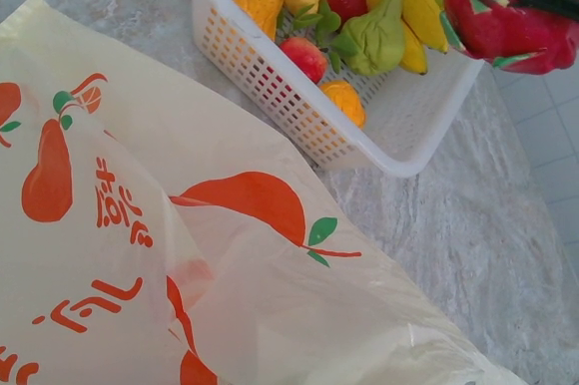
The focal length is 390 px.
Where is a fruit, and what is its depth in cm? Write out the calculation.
Pixel: (297, 49)
Endpoints: (289, 37), (324, 74)
Apparent size = √((324 − 289)² + (74 − 37)²) = 51 px
Physical size ≈ 4.8 cm
Distance from the camera = focal length × physical size / apparent size = 390 × 4.8 / 51 = 36.7 cm
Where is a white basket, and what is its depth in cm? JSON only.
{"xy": [411, 109], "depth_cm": 39.9}
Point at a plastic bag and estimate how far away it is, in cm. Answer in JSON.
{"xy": [324, 378], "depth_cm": 7.4}
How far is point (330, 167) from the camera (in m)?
0.390
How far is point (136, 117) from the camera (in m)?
0.275
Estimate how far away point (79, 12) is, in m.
0.341
